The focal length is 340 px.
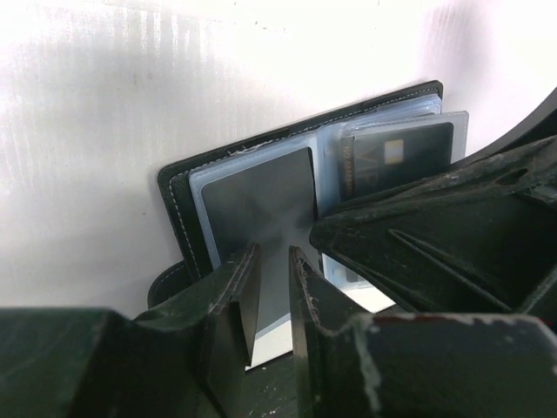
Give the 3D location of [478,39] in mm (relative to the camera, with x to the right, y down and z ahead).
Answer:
(114, -101, 196)

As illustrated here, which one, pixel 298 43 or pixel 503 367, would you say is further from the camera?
pixel 298 43

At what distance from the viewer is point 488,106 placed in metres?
0.226

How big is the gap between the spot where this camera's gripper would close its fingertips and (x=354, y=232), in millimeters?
36

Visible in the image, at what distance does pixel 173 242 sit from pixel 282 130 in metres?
0.065

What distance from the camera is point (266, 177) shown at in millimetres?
144

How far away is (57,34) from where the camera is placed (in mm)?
95

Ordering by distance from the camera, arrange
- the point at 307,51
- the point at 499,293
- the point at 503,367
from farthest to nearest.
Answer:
the point at 307,51 > the point at 499,293 > the point at 503,367

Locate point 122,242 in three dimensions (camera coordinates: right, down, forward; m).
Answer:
(-0.059, 0.011, 0.125)

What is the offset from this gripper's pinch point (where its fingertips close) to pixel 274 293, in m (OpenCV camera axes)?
(0.001, 0.026, 0.025)

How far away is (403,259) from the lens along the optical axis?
0.132 meters

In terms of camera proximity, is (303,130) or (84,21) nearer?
(84,21)

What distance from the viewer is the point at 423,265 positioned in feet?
0.423

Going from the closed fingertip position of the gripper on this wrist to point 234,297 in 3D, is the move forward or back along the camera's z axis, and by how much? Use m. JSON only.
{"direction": "back", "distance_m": 0.057}

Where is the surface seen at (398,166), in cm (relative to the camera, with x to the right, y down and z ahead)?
(5.7, -2.2, 16.8)

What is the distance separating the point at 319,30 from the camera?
13.9 centimetres

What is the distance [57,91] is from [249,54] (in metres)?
0.065

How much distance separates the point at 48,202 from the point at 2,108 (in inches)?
1.16

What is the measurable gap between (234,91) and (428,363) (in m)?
0.119

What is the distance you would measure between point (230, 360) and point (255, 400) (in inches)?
5.38

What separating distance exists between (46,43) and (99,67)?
1.4 cm

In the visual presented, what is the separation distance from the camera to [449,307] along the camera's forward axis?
0.423 ft

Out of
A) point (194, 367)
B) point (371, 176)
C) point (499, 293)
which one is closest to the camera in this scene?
point (194, 367)

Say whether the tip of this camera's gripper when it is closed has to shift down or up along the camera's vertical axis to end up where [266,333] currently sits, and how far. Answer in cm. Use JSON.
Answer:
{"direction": "down", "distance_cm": 5.0}

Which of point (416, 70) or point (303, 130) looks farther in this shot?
point (416, 70)

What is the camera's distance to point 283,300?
0.181 meters

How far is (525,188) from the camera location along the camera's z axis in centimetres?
10.4
